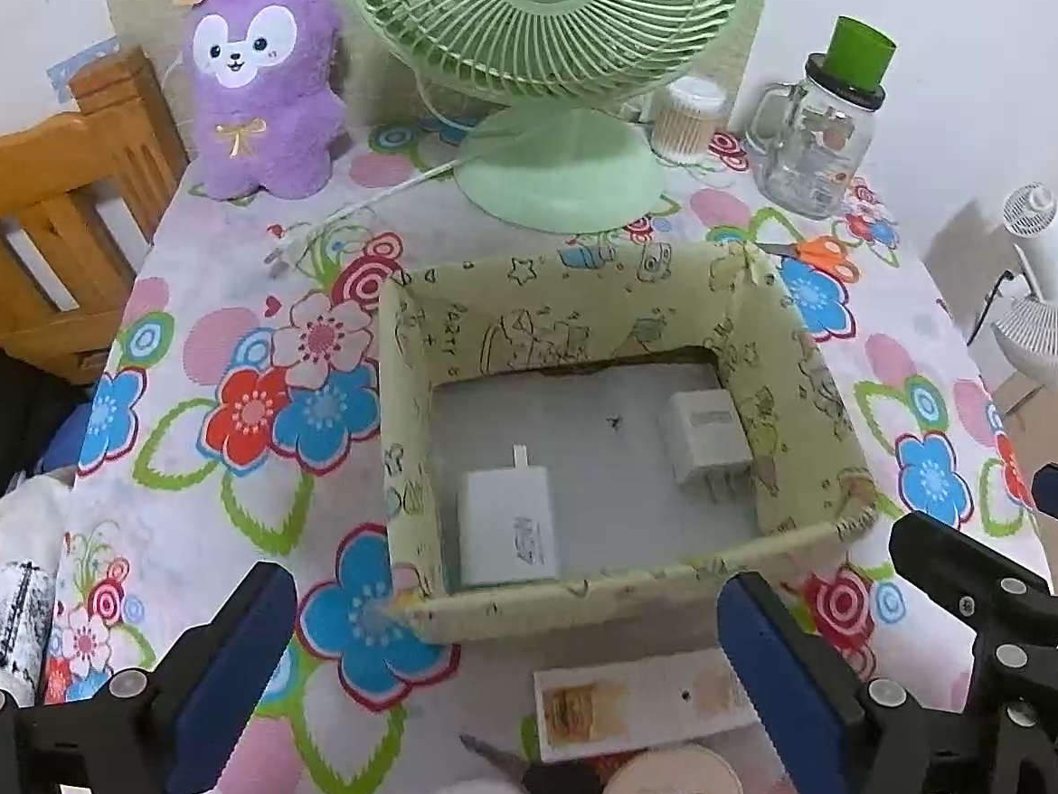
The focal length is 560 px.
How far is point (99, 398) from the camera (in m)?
0.321
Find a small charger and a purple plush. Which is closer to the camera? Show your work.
Small charger: at (505, 508), depth: about 25.7 cm
Purple plush: at (263, 34), depth: about 31.1 cm
Depths: 25.7 < 31.1
Closer to the camera: small charger
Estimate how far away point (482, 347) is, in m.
0.288
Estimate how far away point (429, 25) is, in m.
0.234
